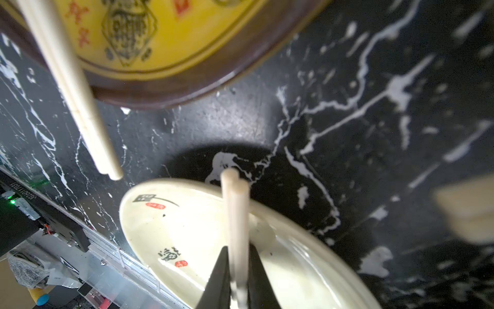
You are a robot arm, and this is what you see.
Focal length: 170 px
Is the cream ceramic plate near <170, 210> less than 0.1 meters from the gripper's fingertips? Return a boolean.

True

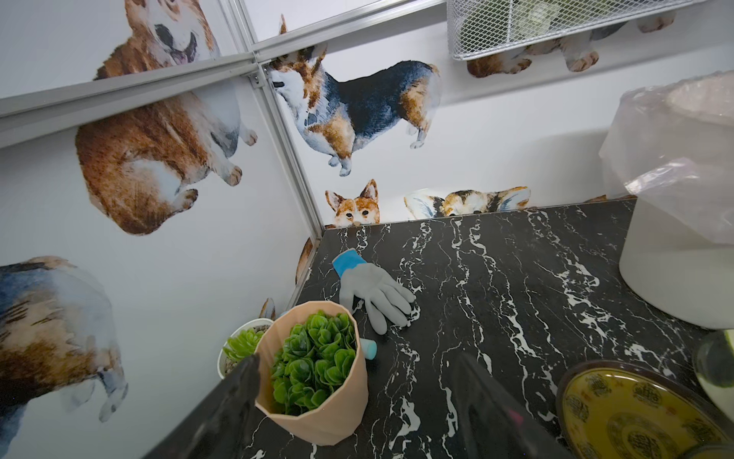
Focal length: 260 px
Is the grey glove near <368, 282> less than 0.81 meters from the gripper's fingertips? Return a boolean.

True

